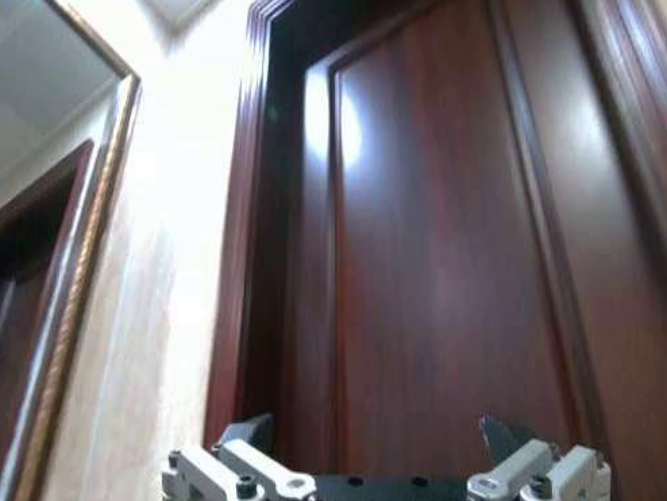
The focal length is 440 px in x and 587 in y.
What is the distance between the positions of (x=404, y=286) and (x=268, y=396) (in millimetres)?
304

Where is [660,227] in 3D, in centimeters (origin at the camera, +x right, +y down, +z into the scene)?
(40.8, -2.2, 52.4)

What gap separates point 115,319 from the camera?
1118mm

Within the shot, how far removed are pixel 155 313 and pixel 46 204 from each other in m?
0.903

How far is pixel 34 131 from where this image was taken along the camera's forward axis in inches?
71.33

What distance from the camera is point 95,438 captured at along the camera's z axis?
3.242ft

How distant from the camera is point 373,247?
0.873 metres

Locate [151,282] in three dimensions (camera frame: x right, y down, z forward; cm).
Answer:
(-44.1, 6.0, 108.5)

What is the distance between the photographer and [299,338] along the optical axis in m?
0.893

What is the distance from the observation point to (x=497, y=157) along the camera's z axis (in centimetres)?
78.6

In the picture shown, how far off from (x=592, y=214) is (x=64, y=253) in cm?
137.1

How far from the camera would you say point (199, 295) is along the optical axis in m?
0.965

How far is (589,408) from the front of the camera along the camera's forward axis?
557mm

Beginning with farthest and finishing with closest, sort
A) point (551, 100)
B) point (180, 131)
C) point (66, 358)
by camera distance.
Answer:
point (180, 131)
point (66, 358)
point (551, 100)

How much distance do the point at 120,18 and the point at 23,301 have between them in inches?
35.63

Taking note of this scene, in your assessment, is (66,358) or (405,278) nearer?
(405,278)

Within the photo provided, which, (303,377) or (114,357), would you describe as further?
(114,357)

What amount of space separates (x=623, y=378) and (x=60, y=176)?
5.629 ft

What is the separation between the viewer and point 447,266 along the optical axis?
762 mm

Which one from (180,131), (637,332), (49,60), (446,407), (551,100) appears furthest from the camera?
(49,60)

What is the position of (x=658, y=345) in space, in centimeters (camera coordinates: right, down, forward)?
(41.9, 9.1, 53.6)

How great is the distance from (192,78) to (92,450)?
804 millimetres

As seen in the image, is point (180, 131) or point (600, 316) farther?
point (180, 131)
